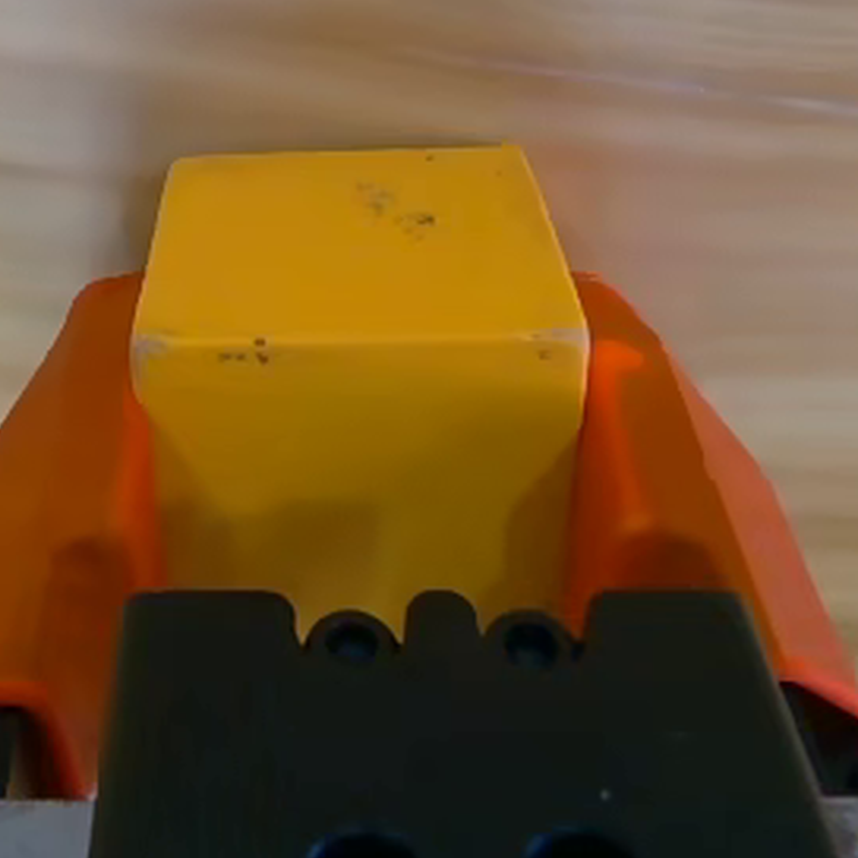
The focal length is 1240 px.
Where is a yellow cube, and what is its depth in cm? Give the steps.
Position in the image: (358, 335)
Edge pixels: (140, 395), (585, 379)
Size in pixels = √((585 − 140)² + (395 − 379)²) = 445 px
Physical size ≈ 4.0 cm
Depth = focal length × physical size ÷ size in pixels = 1240 × 4.0 ÷ 445 = 11.1 cm
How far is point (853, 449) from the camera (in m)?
0.159
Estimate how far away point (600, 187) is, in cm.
14.3
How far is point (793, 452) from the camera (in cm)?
16.0
